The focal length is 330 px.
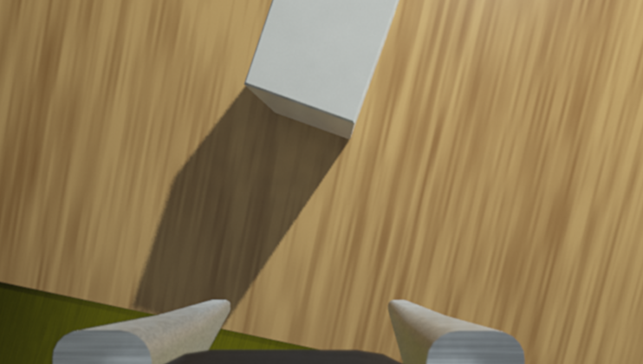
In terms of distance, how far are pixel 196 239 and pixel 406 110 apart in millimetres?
145

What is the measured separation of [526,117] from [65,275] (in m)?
0.287

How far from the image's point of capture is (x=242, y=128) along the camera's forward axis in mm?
193

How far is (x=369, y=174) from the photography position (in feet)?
0.621

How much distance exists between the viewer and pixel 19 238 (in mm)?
203

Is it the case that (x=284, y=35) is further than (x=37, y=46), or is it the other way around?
(x=37, y=46)

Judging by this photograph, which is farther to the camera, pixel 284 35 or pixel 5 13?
pixel 5 13

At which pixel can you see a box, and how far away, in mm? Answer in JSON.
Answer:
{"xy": [322, 49], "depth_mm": 127}

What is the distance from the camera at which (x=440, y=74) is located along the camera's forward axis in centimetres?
18.5

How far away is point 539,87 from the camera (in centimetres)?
18.2

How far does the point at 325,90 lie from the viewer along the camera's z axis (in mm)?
128

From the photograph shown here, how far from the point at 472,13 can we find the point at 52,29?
9.50 inches

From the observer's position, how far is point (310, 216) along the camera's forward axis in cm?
19.2

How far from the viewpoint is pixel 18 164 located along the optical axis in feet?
0.663

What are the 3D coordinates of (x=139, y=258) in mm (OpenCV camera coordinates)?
(-108, 45, 199)

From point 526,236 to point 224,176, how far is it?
181mm

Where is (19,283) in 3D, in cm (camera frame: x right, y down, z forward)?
(-18.1, 6.1, 20.4)
